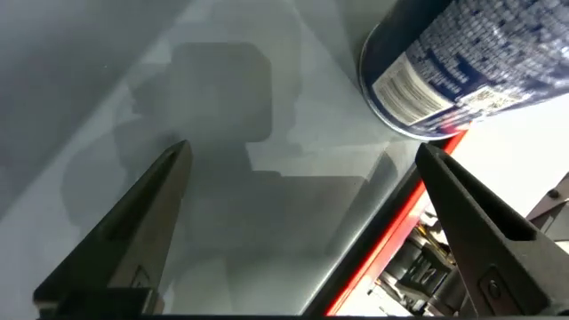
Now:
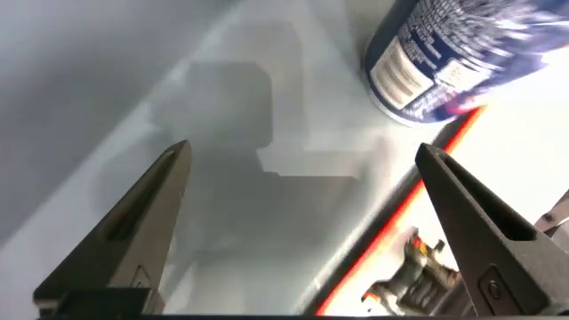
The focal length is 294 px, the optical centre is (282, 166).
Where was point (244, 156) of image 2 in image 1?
[239, 148]
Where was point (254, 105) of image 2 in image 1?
[247, 90]
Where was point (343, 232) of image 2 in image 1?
[353, 229]
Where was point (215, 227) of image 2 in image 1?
[210, 230]
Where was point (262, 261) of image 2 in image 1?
[265, 266]
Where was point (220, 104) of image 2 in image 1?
[207, 90]
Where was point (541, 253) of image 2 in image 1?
on the gripper
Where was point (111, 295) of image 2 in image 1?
on the gripper
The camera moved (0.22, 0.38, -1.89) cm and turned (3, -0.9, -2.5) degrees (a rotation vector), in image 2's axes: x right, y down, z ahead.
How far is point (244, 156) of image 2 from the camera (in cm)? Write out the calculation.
Match in image 1: (239, 148)
Lens distortion: small
Corrected for the turn = (239, 148) rotated by (-3, 0.9, 2.5) degrees = (244, 162)
Parallax in y = 162 - 156 = 6 px, too small to triangulate
Estimated depth ≈ 16.5 cm
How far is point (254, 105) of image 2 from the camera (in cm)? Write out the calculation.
Match in image 1: (247, 90)
Lens distortion: small
Corrected for the turn = (247, 90) rotated by (-3, 0.9, 2.5) degrees = (255, 105)
Parallax in x = 255 - 254 = 1 px, too small to triangulate
Estimated depth ≈ 16.9 cm
